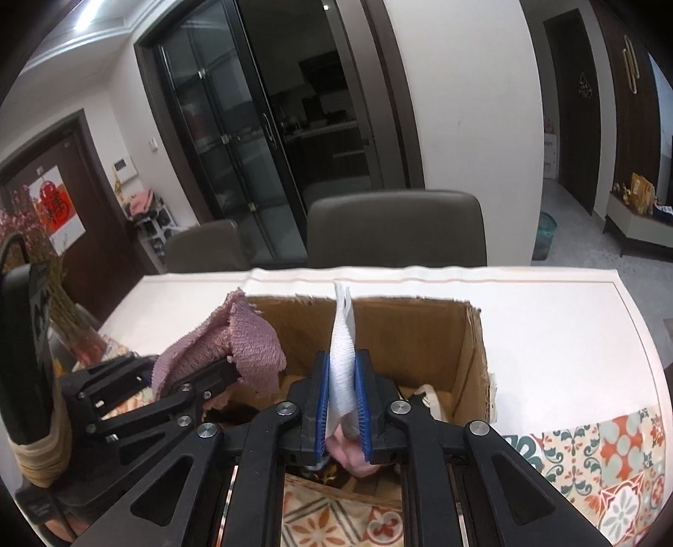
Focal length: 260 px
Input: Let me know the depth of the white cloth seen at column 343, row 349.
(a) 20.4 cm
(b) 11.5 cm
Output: b
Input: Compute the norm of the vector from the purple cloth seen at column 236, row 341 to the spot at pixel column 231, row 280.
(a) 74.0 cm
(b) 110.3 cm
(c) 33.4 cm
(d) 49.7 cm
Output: d
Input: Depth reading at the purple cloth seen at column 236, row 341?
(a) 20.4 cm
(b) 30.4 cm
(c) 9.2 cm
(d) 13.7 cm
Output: d
